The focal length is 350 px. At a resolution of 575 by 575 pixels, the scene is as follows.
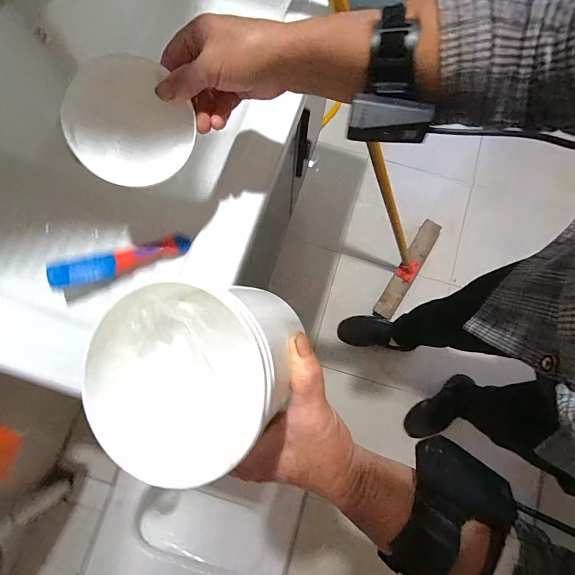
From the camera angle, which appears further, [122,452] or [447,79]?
[447,79]

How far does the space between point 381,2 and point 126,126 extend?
1.00 meters

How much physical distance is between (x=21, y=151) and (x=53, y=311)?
0.26 metres

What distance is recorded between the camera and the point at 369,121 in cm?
29.3

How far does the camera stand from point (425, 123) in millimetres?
289

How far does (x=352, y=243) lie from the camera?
45.44 inches

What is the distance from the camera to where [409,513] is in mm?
248

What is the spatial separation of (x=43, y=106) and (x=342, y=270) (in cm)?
87.1

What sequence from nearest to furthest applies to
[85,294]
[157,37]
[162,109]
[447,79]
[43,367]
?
[447,79], [162,109], [43,367], [85,294], [157,37]

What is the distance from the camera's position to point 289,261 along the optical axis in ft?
3.80

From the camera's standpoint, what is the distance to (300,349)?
0.23 meters

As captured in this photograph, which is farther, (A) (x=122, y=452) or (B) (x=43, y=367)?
(B) (x=43, y=367)

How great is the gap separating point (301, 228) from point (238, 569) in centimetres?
110.4

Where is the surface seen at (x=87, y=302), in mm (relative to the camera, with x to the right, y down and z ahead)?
(-243, 18, 427)

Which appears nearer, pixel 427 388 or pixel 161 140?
pixel 161 140

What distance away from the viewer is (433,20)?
0.848 feet

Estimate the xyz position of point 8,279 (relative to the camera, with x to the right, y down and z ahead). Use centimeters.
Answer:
(-35.4, -1.1, 44.7)

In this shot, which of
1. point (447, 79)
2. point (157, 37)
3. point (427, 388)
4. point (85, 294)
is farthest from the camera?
point (427, 388)

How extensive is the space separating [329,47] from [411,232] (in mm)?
971

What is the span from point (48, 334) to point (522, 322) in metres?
0.55

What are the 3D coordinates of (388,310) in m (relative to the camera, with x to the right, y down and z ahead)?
(0.314, 0.071, 1.097)

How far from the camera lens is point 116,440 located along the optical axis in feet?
0.66

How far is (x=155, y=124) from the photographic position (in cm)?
34.0
